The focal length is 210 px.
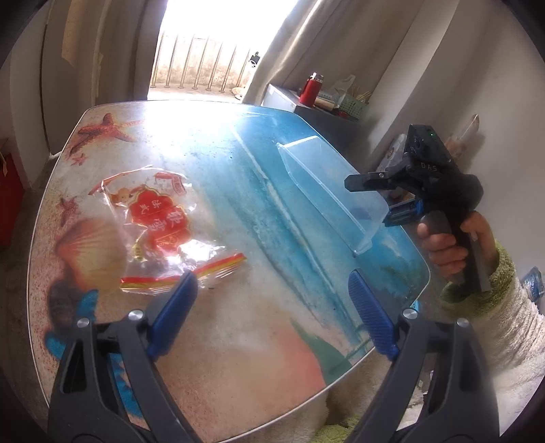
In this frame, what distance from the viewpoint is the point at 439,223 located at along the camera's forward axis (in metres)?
0.181

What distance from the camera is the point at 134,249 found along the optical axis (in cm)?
13.1

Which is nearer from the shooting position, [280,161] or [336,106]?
[280,161]

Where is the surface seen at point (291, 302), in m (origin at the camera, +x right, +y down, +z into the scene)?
(0.018, 0.084, 0.199)

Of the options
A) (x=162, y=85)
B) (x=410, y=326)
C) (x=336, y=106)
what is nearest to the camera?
(x=410, y=326)

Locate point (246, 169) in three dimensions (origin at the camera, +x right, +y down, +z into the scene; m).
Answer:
(-0.041, -0.074, 0.312)

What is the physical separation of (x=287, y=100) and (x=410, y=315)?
1115mm

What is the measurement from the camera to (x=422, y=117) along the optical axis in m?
1.130

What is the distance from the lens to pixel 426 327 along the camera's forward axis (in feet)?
0.197

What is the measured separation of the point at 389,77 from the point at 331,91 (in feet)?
1.531

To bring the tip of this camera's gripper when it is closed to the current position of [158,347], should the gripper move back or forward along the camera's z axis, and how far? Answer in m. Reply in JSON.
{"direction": "back", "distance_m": 0.069}

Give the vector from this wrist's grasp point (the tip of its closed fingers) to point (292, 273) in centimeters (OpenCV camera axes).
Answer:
(2.0, 2.5, 9.1)

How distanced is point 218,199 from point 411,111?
1.470 m

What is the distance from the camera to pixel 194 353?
13.5 centimetres

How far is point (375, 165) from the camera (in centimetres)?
140.8

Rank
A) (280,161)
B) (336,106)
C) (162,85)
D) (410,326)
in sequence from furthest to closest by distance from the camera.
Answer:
(162,85) → (336,106) → (280,161) → (410,326)

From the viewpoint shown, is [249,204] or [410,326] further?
[249,204]

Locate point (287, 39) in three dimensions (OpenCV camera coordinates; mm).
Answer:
(78, -1026, 883)

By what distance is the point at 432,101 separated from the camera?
1.014 meters

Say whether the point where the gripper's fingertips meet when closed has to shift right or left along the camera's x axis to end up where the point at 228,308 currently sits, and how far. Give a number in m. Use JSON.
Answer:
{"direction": "left", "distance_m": 0.040}

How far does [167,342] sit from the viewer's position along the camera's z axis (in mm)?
68

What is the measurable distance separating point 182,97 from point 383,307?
198.9 cm

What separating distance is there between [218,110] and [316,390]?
520 millimetres

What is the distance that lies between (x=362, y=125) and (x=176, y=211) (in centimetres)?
150.7

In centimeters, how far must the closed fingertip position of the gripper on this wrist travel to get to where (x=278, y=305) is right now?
7.9

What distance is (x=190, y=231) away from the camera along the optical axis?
198mm

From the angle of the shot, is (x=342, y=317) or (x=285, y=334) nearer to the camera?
(x=285, y=334)
